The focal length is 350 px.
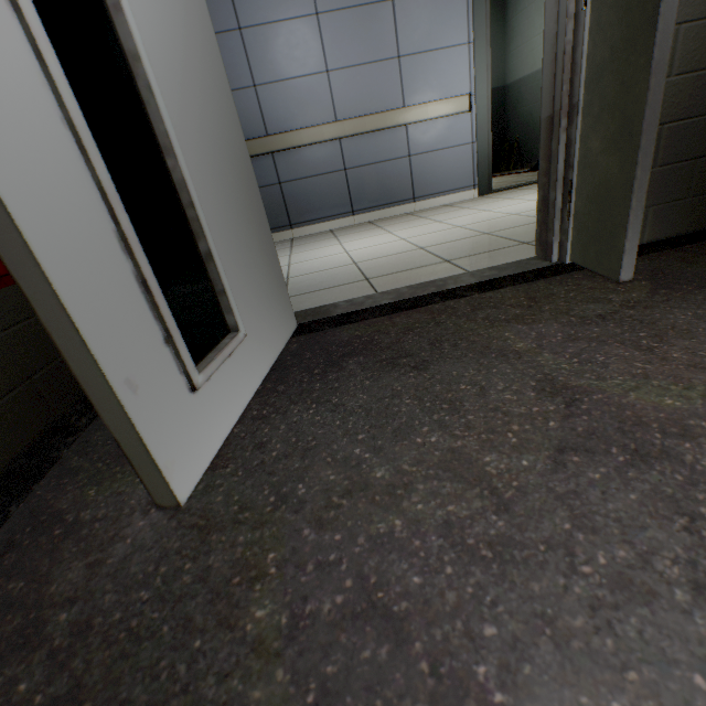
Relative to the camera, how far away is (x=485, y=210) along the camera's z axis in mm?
3584

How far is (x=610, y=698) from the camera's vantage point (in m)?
0.39

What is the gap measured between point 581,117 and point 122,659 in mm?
2099

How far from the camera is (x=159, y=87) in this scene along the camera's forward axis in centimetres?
84

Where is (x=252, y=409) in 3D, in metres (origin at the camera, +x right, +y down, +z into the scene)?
(-0.31, 0.17, 1.07)

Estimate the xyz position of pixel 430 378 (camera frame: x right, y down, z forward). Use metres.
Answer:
(0.23, 0.08, 1.03)

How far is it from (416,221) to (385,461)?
11.5 feet

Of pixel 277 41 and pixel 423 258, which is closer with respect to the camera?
pixel 423 258

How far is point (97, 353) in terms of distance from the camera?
1.98ft

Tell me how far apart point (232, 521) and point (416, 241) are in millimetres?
2602

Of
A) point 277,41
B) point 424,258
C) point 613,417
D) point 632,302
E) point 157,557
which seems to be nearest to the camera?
point 157,557

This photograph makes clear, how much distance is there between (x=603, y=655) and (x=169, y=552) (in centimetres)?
70

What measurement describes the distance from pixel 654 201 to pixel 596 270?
0.55m

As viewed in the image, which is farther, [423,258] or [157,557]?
[423,258]

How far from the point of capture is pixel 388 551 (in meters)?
0.59

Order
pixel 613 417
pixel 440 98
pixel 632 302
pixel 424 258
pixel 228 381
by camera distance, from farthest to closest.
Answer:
1. pixel 440 98
2. pixel 424 258
3. pixel 632 302
4. pixel 228 381
5. pixel 613 417

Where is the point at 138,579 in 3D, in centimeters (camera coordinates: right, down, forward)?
(-39, 41, 64)

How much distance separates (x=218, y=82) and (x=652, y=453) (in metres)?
1.53

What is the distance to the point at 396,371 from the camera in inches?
43.6

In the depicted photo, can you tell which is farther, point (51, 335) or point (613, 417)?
point (613, 417)

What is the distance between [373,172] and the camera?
4.38m

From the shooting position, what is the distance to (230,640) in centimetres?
52

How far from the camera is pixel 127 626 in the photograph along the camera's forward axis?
1.86 feet
